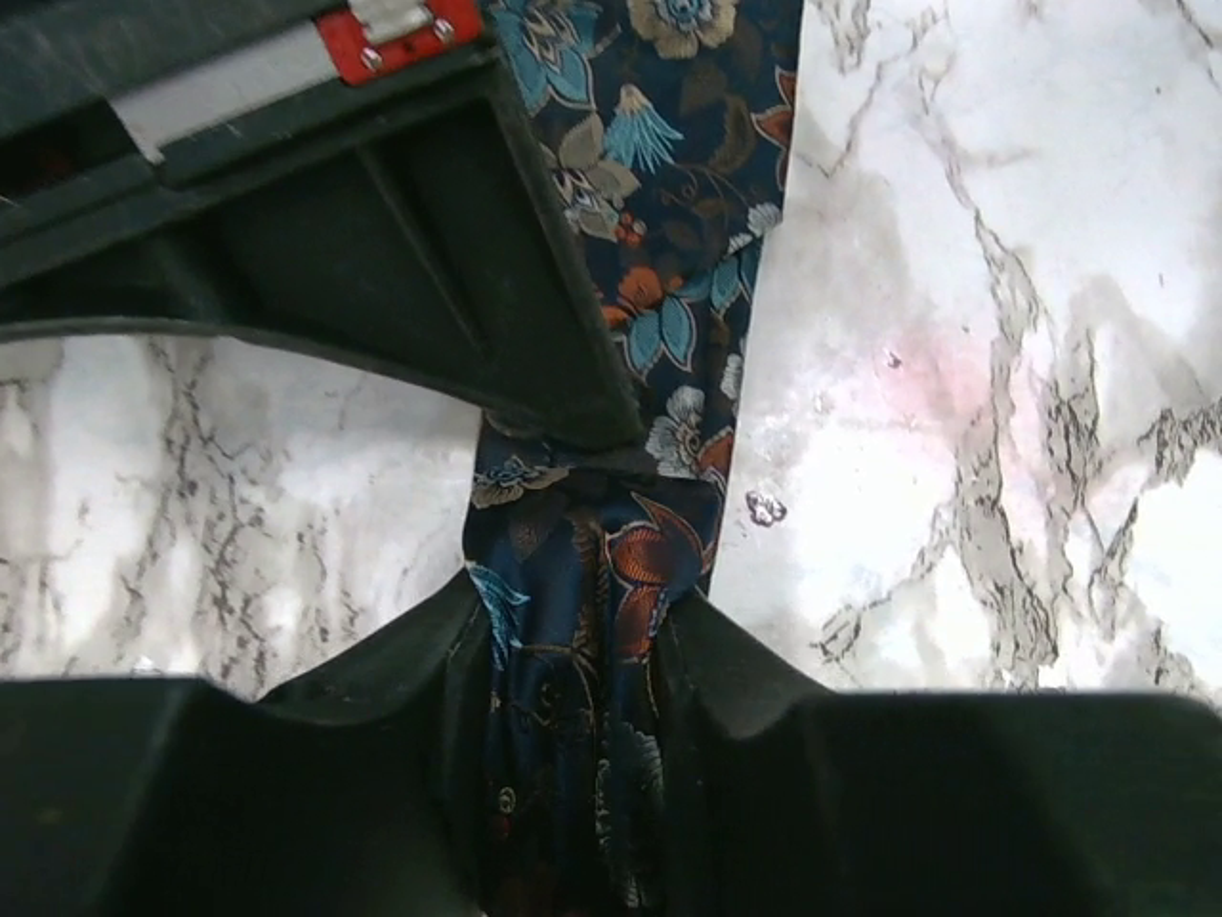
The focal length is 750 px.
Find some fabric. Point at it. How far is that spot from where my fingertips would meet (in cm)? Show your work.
Where the fingertips would meet: pixel (584, 562), depth ≈ 14.9 cm
Fabric: pixel (659, 100), depth ≈ 18.1 cm
Forward = object depth - fingertip depth = 18.1 - 14.9 = 3.2 cm
Right of the fingertips ≈ 1.7 cm
Down from the fingertips ≈ -10.8 cm
Distance = sqrt(forward^2 + right^2 + down^2) = sqrt(3.2^2 + 1.7^2 + (-10.8)^2) = 11.4 cm
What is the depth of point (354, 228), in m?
0.124
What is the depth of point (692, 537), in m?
0.161
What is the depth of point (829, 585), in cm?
17.1
